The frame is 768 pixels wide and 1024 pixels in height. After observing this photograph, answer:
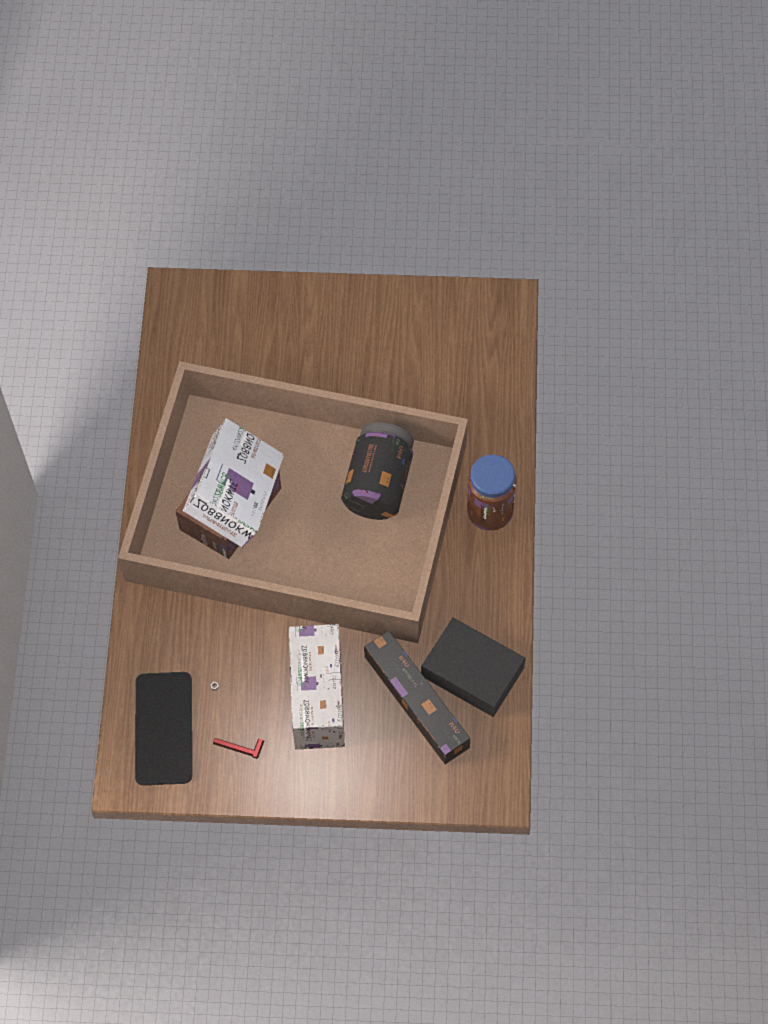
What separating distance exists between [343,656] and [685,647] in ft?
3.33

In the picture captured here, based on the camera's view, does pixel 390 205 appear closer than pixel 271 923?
No

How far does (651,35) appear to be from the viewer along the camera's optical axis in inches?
167.62

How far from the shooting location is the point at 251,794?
2786mm

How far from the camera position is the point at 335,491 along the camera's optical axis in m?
2.97

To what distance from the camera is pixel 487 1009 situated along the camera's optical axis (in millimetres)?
3449

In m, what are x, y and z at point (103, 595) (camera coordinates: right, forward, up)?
(-0.481, 3.761, -0.143)

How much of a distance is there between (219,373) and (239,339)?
123 mm

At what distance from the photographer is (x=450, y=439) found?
117.00 inches

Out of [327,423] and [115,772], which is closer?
[115,772]

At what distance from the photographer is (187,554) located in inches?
115.28

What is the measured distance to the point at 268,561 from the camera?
2922mm

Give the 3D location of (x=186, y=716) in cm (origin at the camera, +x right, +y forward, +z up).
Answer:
(-25.4, 282.4, -26.3)

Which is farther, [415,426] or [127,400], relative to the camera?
[127,400]

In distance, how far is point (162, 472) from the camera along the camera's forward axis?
2.96 metres

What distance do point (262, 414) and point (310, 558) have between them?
22.8 centimetres

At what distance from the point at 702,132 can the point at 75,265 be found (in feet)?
3.96
